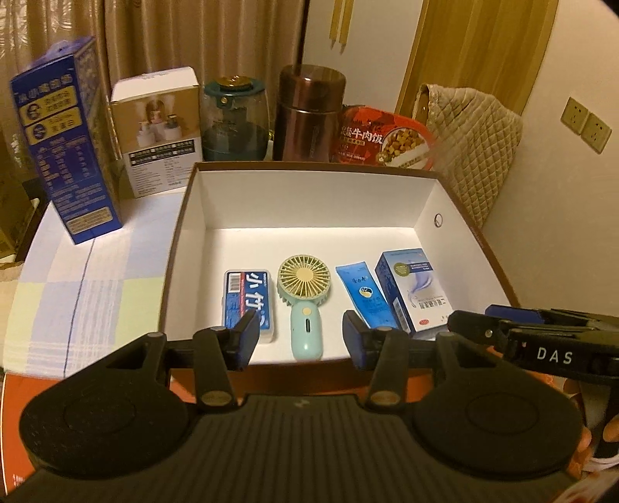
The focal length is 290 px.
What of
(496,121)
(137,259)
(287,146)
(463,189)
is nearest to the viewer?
(137,259)

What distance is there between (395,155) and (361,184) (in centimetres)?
19.6

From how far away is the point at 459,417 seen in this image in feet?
0.158

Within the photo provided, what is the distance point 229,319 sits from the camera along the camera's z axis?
0.293 m

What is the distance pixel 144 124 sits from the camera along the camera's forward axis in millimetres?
356

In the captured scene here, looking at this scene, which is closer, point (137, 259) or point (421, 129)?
point (137, 259)

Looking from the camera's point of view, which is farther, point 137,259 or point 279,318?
point 137,259

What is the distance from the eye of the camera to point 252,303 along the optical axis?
0.309 meters

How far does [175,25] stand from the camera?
0.915m

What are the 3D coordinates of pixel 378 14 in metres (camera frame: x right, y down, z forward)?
(0.199, -0.599, 0.549)

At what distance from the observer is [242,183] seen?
1.183 ft

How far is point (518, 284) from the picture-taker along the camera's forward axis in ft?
2.618

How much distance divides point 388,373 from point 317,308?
0.254m

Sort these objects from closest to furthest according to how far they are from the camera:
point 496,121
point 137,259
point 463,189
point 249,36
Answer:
point 137,259 < point 496,121 < point 463,189 < point 249,36

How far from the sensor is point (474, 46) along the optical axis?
1.553ft

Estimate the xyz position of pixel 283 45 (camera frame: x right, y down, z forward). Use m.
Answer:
(-0.086, -0.940, 1.114)

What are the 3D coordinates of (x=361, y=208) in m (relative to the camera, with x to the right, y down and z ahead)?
(0.088, -0.055, 0.419)

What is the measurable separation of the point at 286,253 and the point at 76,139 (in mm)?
330

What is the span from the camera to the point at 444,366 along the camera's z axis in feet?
0.229

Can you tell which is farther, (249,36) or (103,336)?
(249,36)

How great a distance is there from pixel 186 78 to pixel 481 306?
52.2 centimetres

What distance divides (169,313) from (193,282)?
105mm

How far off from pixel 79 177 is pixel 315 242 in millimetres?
354
